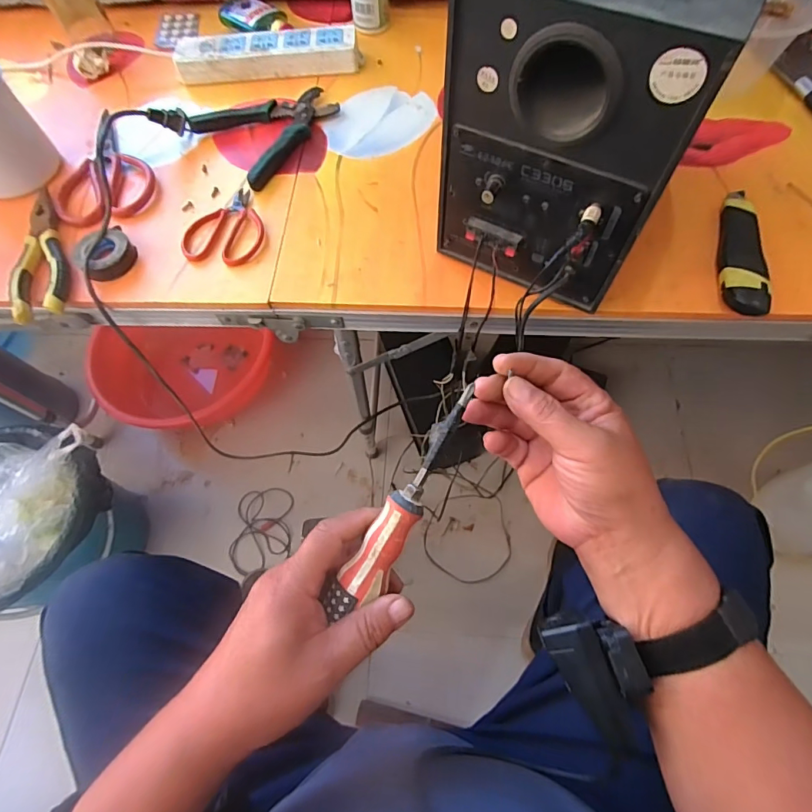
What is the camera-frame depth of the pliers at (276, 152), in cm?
53.7
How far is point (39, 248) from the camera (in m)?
0.461
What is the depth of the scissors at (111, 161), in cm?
52.4
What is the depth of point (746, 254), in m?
0.432
